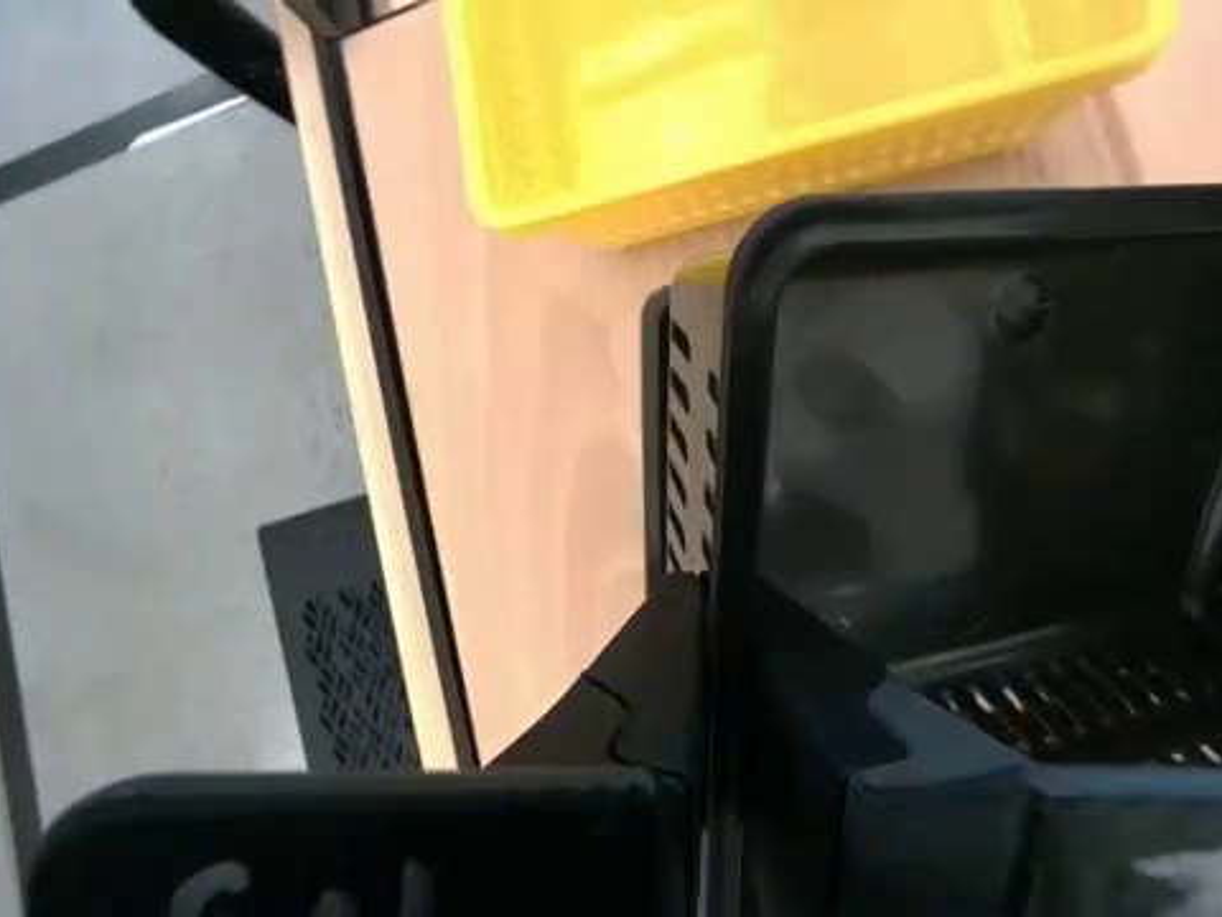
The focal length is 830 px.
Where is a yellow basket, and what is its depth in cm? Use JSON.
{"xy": [658, 113], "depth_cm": 26.9}
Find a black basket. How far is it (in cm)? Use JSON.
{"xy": [1060, 398], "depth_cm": 16.3}
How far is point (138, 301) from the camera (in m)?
1.410
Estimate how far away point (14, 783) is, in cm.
144.7
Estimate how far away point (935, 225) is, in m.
0.087
